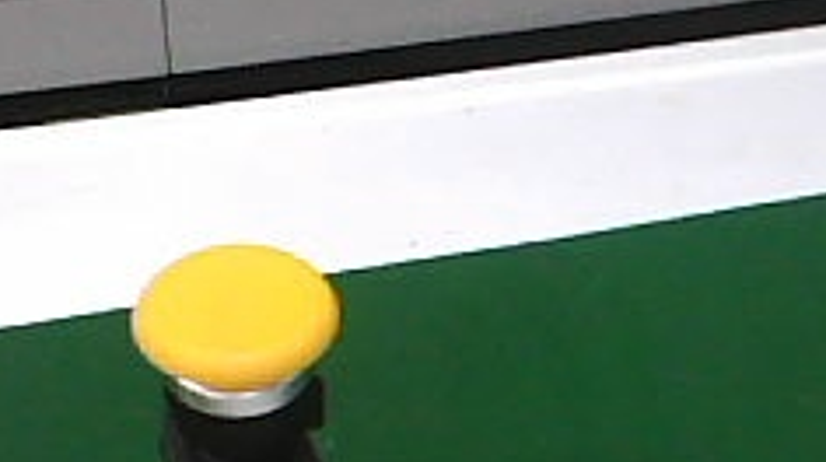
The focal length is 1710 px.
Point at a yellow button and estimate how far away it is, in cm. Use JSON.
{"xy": [236, 320], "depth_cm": 31.2}
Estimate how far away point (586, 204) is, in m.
0.570
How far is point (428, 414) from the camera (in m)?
0.402
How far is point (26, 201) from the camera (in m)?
0.571
